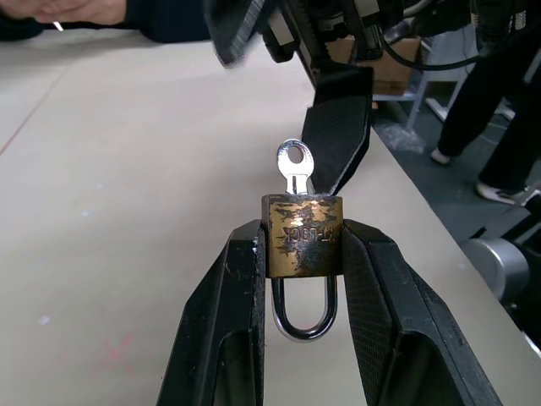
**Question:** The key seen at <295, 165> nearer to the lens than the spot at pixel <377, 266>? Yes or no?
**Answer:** no

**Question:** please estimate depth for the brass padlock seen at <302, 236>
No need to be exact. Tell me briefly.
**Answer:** Roughly 95mm from the viewpoint.

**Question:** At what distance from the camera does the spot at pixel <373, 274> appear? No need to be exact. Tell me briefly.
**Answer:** Close to 69mm.

